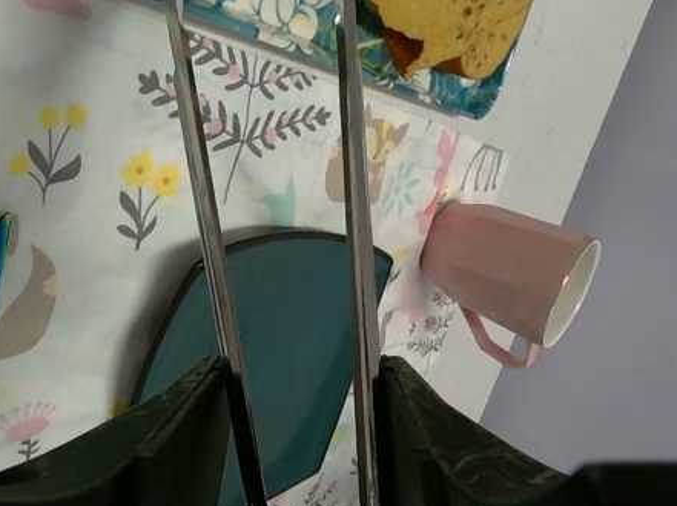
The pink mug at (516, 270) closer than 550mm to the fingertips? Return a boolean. true
